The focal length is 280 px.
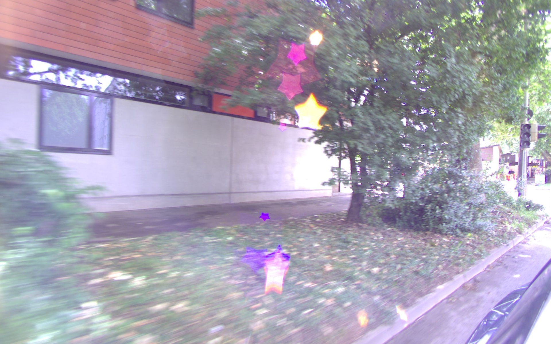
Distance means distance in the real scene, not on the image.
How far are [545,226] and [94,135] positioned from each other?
40.5 feet

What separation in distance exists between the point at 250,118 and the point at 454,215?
7226 mm

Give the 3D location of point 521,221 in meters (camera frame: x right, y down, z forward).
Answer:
(5.98, 1.21, 6.83)

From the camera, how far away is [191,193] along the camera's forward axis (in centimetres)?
929

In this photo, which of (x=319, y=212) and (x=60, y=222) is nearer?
(x=60, y=222)

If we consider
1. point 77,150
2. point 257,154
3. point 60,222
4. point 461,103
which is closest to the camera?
point 461,103

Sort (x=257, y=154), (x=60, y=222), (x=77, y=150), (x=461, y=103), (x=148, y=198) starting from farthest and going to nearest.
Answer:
(x=257, y=154), (x=148, y=198), (x=77, y=150), (x=60, y=222), (x=461, y=103)

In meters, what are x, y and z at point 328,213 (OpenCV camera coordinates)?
(1.65, 1.26, 8.23)

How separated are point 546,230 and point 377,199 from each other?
452cm

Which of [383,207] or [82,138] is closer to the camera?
[383,207]

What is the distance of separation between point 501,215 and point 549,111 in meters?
30.3

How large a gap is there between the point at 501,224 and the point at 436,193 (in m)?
1.53

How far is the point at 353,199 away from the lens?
706 cm

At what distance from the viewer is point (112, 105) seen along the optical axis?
7701 mm

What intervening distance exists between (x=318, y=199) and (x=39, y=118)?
9.47 m

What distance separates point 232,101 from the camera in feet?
17.7

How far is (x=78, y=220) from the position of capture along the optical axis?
6.49m

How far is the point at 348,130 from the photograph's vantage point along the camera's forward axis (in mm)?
4889

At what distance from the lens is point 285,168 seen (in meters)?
11.9

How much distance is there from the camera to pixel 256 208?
928cm

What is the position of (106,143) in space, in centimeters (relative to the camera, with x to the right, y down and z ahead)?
(-455, -67, 782)

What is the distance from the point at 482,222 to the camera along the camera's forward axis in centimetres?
572
